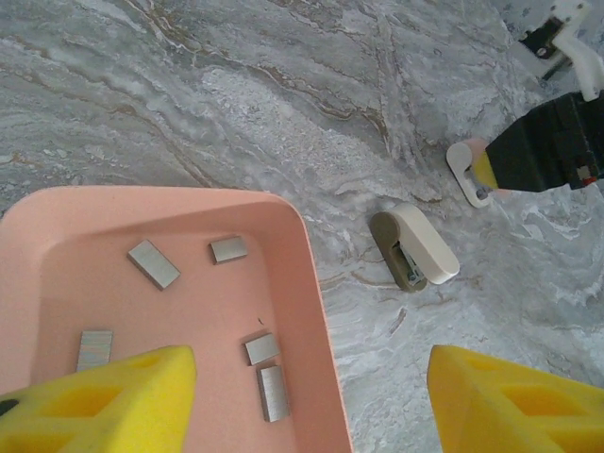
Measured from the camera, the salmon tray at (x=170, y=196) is 17.1 cm away.
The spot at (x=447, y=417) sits 8.1 cm from the camera.
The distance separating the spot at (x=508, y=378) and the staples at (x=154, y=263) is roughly 16.8 cm.
